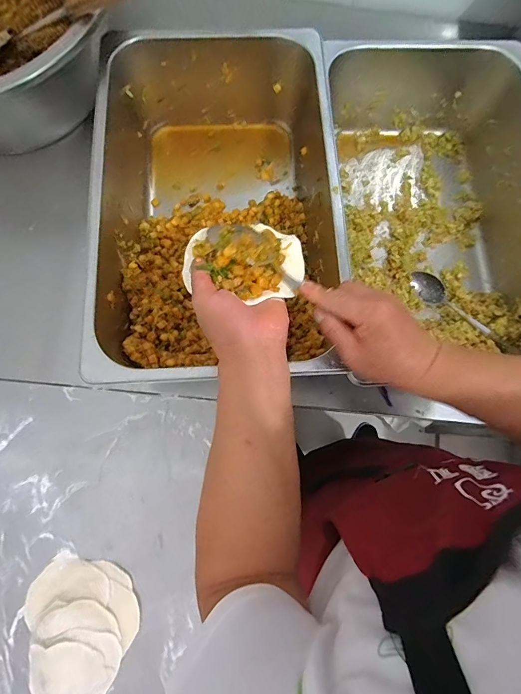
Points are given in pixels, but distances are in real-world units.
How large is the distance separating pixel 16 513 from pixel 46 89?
2.177ft

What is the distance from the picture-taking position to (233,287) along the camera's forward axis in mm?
360

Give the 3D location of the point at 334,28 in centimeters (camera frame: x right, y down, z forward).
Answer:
(15.9, -68.6, 78.3)

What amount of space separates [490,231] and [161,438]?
63.9 cm

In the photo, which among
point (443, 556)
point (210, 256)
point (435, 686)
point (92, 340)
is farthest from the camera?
point (92, 340)

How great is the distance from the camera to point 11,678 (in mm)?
498

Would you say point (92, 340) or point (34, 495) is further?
point (34, 495)

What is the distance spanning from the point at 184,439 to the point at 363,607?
0.400 m

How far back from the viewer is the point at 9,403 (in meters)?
0.570

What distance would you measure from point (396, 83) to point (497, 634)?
28.97 inches

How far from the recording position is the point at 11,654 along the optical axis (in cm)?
50.1

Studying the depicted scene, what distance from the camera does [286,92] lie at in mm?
602

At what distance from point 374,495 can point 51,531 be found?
47.4 cm

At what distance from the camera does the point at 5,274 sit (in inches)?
31.29

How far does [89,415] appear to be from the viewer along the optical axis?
1.875 ft

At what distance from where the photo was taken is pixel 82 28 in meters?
0.486

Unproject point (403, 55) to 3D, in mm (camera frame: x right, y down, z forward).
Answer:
(226, -461, 576)

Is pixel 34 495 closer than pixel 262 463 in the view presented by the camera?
No

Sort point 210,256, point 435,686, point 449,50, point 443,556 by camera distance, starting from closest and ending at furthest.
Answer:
point 435,686 < point 443,556 < point 210,256 < point 449,50

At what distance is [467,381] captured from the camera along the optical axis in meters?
0.335

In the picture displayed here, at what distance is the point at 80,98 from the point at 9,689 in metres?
0.905

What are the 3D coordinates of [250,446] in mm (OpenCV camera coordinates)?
(-9, 87, 318)

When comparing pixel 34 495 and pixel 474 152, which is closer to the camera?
pixel 34 495
